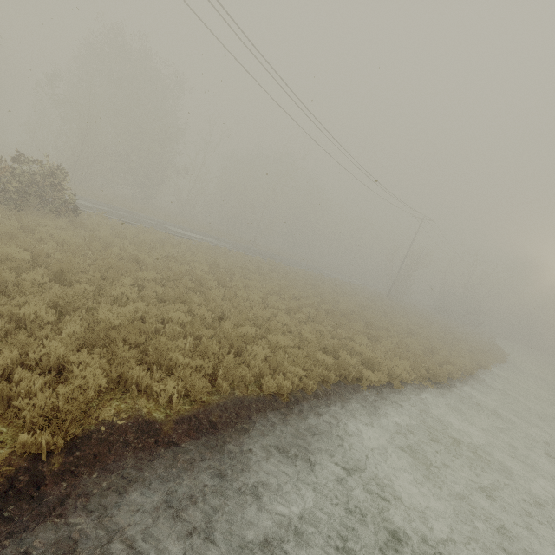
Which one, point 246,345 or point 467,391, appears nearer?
point 246,345

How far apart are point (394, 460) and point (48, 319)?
8089 mm

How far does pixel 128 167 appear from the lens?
32906 millimetres

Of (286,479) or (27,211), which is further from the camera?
(27,211)

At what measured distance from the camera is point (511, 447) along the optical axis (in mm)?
9297

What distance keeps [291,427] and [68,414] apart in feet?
13.4

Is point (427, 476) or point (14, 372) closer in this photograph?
point (14, 372)

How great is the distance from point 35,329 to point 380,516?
737 centimetres

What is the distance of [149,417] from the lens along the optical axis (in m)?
4.74

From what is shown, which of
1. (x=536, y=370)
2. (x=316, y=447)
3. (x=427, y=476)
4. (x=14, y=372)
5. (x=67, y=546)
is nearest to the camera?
(x=67, y=546)

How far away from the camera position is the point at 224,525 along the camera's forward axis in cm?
369

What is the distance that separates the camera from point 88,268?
29.5ft

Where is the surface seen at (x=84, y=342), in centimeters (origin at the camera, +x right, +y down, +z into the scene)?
(-386, 131, 555)

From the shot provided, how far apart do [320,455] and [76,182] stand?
34274mm

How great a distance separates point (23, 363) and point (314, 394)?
6233 mm

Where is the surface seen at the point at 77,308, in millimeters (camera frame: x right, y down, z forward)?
(-5062, 780, 7027)

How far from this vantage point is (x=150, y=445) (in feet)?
14.0

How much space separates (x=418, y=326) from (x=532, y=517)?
58.2 ft

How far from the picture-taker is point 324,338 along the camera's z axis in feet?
36.3

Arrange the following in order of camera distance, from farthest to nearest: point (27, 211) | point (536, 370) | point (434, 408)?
1. point (536, 370)
2. point (27, 211)
3. point (434, 408)

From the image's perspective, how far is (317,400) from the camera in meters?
7.34
